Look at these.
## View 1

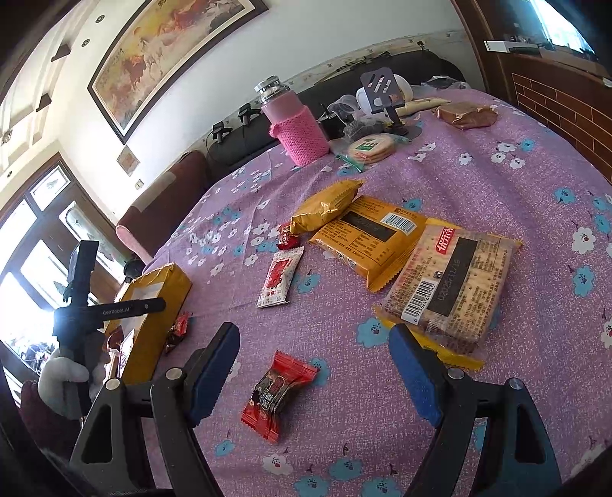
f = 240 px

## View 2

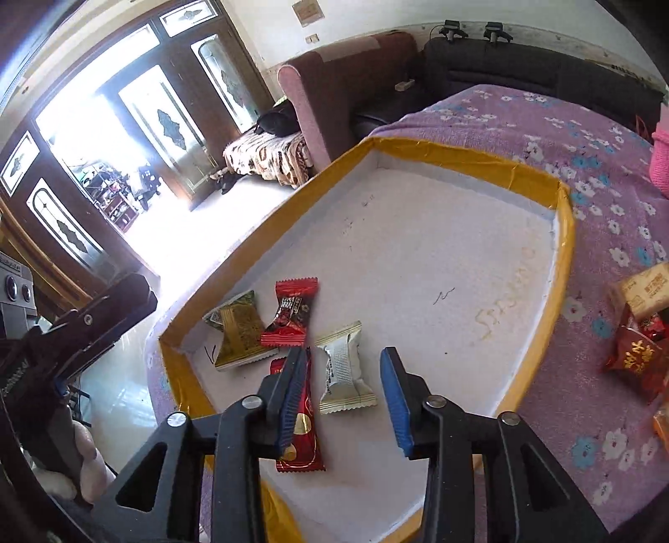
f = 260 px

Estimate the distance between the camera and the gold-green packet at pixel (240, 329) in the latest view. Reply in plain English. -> Looks like 185 mm.
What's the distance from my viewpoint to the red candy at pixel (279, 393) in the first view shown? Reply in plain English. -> Looks like 137 mm.
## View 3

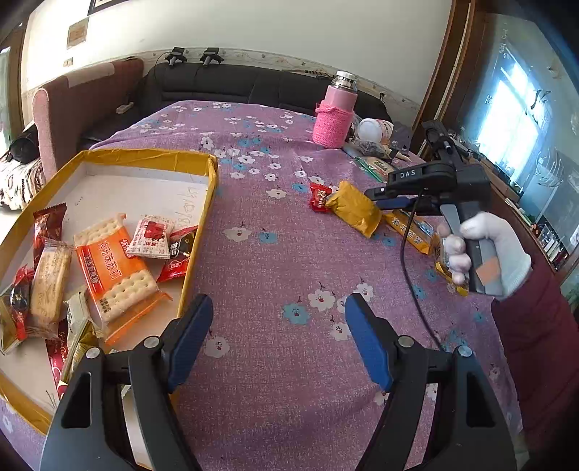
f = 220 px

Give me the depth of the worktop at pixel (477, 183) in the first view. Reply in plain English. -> Approximately 177 mm.
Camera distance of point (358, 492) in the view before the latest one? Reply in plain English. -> Depth: 115 mm.
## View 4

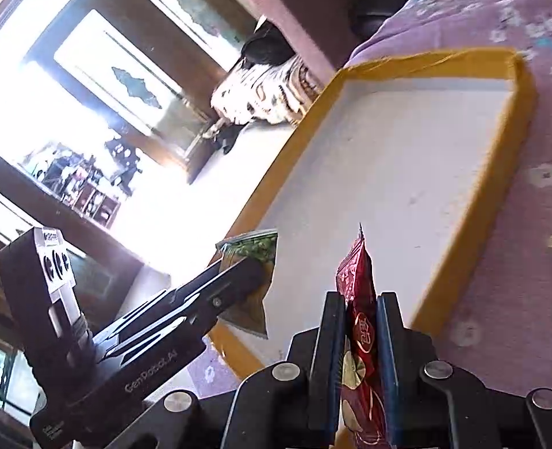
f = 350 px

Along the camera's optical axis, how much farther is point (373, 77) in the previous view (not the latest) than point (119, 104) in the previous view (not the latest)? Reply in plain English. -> Estimated 271 mm.
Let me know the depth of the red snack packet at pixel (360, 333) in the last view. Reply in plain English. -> The depth is 107 mm.
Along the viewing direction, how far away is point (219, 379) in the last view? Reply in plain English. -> Somewhere near 317 mm.
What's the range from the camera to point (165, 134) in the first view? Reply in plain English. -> Looks like 1618 mm.
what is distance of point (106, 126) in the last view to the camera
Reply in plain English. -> Looks like 2848 mm.
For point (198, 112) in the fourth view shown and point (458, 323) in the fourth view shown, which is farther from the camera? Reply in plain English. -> Looks like point (198, 112) in the fourth view shown.
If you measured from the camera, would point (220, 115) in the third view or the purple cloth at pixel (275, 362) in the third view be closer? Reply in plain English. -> The purple cloth at pixel (275, 362) in the third view sits closer.
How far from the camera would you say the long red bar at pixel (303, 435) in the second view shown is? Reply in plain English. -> Roughly 135 mm from the viewpoint.
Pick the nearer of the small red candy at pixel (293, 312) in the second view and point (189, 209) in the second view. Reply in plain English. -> The small red candy at pixel (293, 312) in the second view, by the look of it.
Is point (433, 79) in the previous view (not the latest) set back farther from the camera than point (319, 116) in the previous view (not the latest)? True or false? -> True.
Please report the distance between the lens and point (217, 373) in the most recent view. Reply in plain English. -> 322 mm.
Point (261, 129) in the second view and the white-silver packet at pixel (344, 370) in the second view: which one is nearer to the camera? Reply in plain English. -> The white-silver packet at pixel (344, 370) in the second view is nearer.
